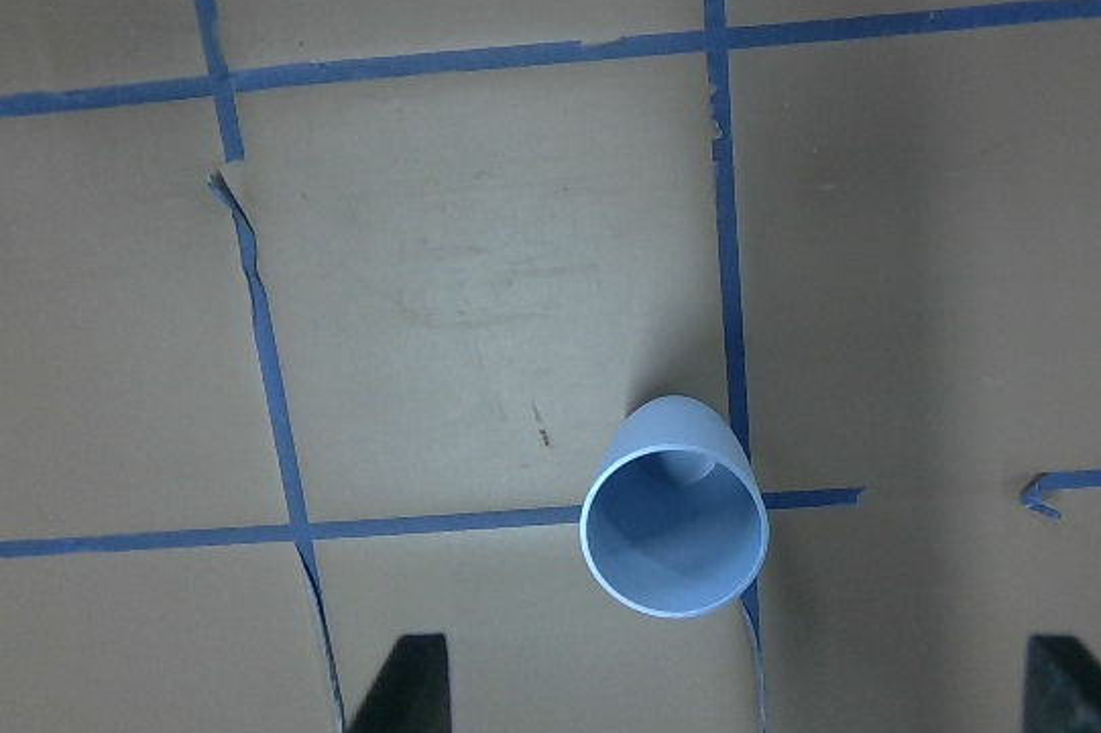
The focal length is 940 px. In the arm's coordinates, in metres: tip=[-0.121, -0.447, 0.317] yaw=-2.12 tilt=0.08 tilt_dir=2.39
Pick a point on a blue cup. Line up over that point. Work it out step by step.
Blue cup: at (676, 520)
Spot straight below the gripper: (695, 307)
Offset right in the image ≈ -0.011 m
Offset up in the image ≈ -0.103 m
Image right, in the arm's axes = (cos(yaw), sin(yaw)) = (cos(-2.12), sin(-2.12)) = (-0.522, -0.853)
Image up, in the arm's axes = (-sin(yaw), cos(yaw)) = (0.853, -0.522)
Move = offset right × image right + offset up × image up = -0.011 × (-0.522, -0.853) + (-0.103) × (0.853, -0.522) = (-0.082, 0.063) m
New position = tip + move = (-0.121, -0.447) + (-0.082, 0.063) = (-0.203, -0.384) m
Length of the move = √((-0.082)² + 0.063²) = 0.103 m
Lined up before the move (within 0.02 m)? 0.103 ≥ 0.02, so no
